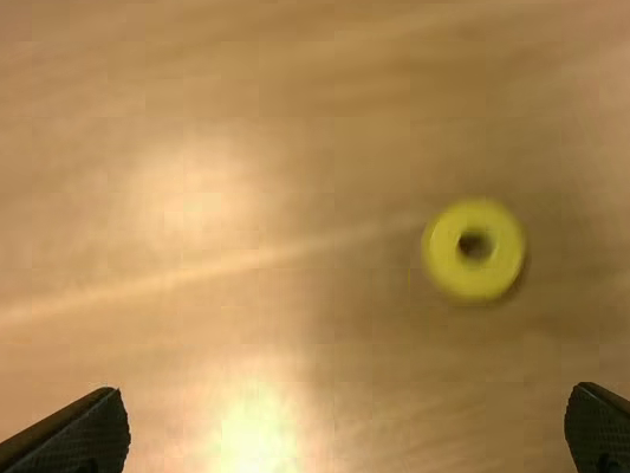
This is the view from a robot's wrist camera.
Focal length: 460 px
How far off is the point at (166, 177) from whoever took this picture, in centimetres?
25.6 cm
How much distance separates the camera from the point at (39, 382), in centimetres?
24.4 cm
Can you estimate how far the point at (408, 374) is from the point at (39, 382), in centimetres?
19.1 cm
